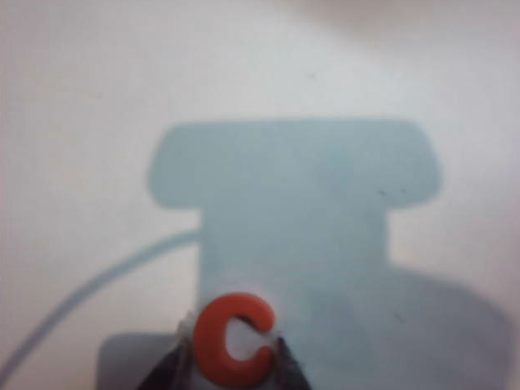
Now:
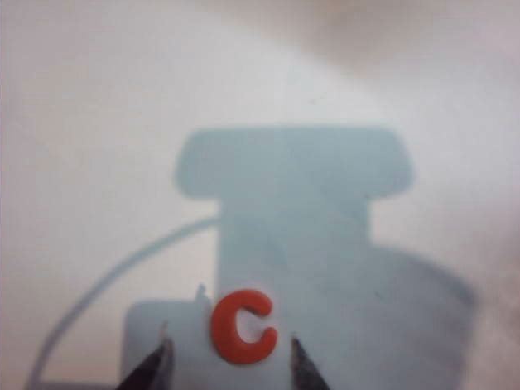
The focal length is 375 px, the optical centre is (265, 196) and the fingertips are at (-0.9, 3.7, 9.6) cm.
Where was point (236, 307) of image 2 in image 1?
[226, 315]
